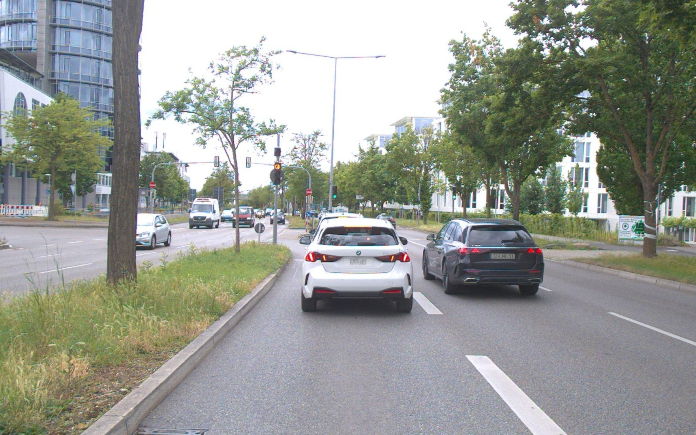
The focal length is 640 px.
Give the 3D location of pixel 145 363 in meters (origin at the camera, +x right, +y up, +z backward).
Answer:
(-1.90, -1.31, -6.06)

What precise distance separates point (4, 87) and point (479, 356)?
7145 cm

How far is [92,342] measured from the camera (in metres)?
6.36

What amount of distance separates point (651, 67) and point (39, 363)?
2271 cm

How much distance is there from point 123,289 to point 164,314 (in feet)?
3.99

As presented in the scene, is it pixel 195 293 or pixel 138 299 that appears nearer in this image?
pixel 138 299

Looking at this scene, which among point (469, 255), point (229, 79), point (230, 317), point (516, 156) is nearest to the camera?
point (230, 317)

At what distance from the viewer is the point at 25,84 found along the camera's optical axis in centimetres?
7298

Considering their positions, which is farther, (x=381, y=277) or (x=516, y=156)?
(x=516, y=156)

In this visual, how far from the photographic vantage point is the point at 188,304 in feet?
27.8

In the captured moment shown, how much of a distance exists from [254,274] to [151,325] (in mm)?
6765

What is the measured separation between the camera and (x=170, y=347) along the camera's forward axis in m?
6.83

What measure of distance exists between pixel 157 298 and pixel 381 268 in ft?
10.7

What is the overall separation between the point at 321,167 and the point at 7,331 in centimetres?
6315

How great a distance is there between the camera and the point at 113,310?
7.50m

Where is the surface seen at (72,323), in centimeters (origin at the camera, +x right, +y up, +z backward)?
(-275, -100, -642)

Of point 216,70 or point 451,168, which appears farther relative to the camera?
point 451,168

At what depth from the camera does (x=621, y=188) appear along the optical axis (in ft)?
116

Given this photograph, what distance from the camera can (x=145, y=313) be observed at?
7.24 m

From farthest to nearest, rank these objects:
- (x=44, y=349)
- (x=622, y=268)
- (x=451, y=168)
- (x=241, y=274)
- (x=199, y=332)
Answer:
(x=451, y=168) > (x=622, y=268) > (x=241, y=274) > (x=199, y=332) > (x=44, y=349)

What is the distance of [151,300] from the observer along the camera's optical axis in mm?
8668

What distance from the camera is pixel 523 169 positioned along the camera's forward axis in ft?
118

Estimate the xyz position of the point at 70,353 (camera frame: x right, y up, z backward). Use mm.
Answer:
(-2495, -1171, -5802)
